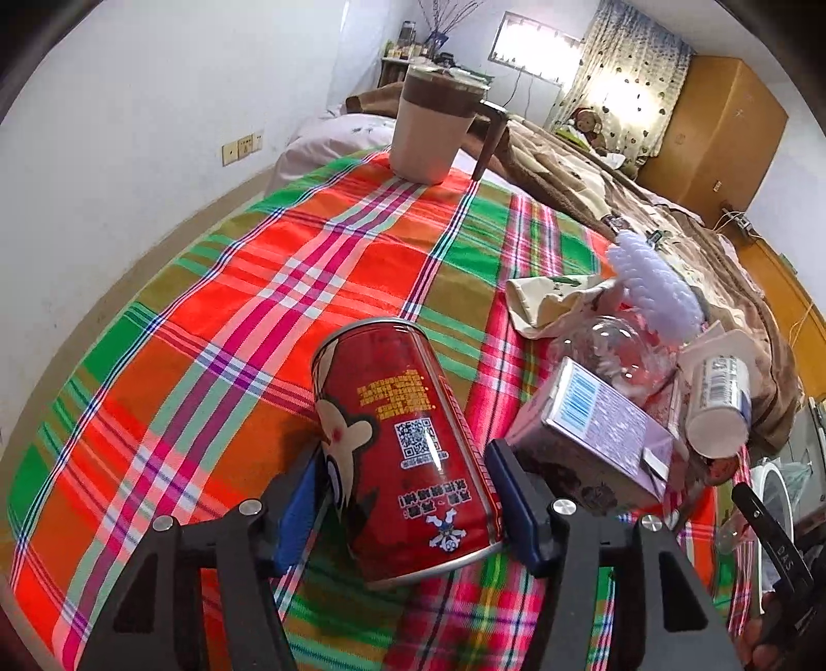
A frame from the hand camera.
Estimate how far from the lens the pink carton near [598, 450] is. Its depth is about 3.8 inches.
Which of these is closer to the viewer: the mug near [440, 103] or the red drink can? Closer: the red drink can
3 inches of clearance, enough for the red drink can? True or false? True.
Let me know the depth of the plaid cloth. Close to 4.8 inches.
